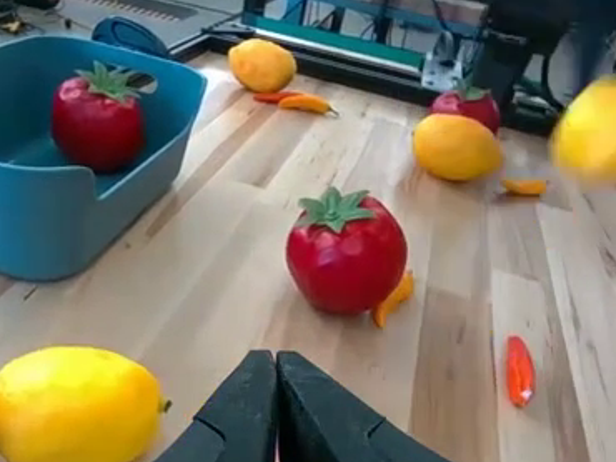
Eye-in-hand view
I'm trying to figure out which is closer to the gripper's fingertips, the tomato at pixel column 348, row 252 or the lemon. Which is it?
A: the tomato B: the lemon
B
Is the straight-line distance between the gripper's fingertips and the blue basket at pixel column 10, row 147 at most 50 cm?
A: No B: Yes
B
